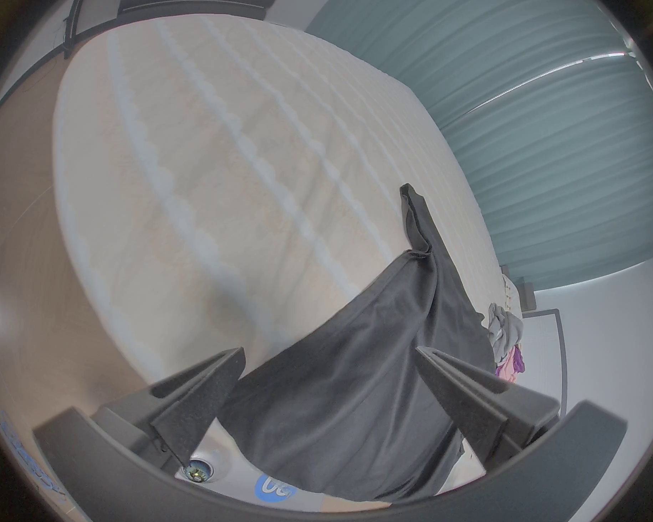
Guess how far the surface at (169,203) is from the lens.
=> 0.097 m.
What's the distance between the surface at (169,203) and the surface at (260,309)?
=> 0.095 m.
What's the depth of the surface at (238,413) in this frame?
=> 0.088 m.
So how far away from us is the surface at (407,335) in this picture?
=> 0.166 m.
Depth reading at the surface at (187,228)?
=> 0.103 m.
